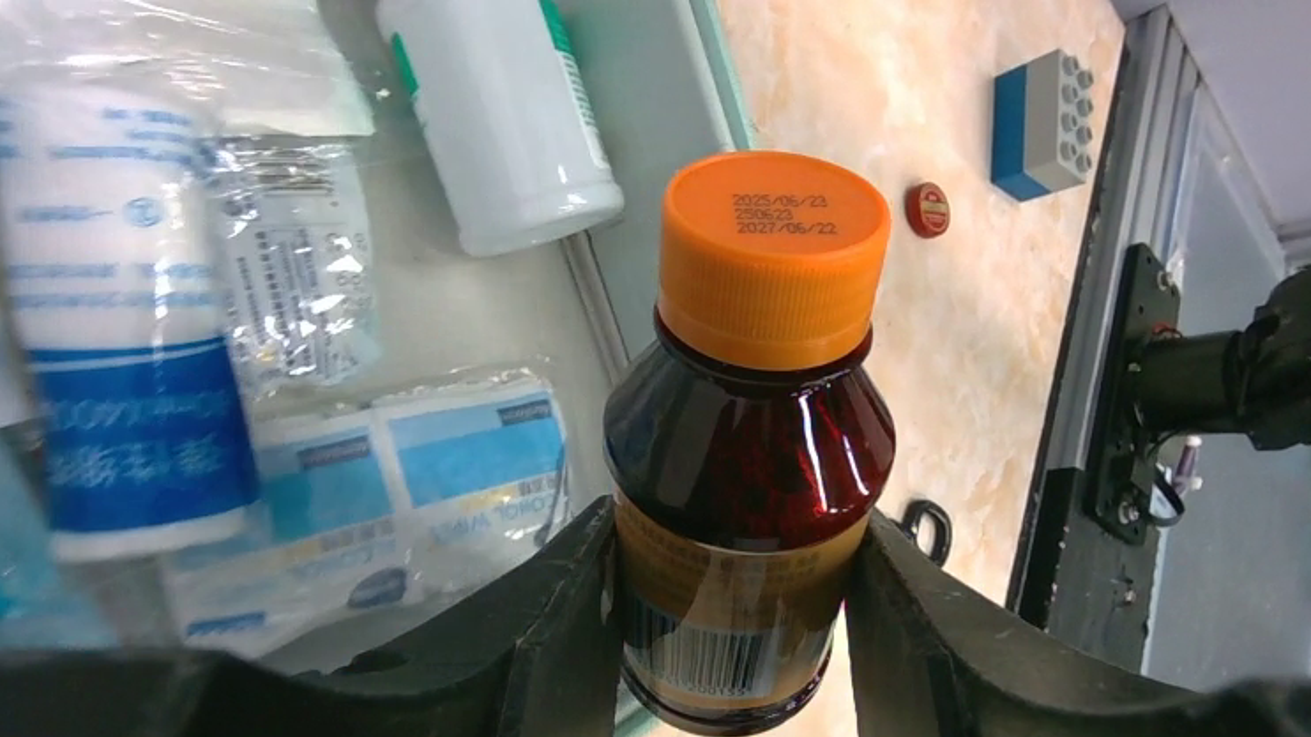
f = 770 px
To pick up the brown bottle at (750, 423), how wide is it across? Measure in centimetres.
Somewhere near 4.1 centimetres.
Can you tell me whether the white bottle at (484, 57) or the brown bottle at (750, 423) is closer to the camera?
The brown bottle is nearer.
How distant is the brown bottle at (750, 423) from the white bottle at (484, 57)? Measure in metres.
About 0.135 metres, straight-line.
